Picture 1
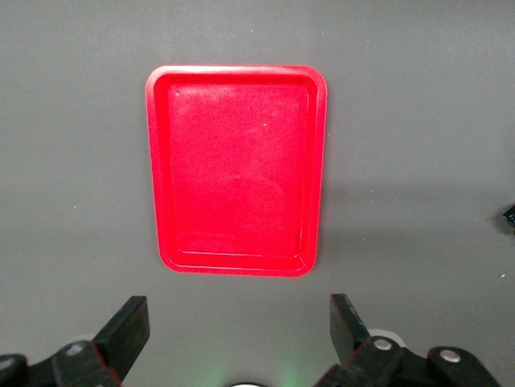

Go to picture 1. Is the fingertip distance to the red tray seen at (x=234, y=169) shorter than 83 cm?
Yes
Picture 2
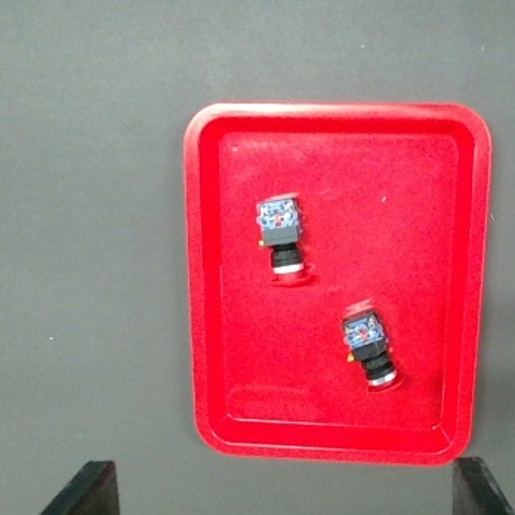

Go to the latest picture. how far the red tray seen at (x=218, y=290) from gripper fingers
40.2 cm
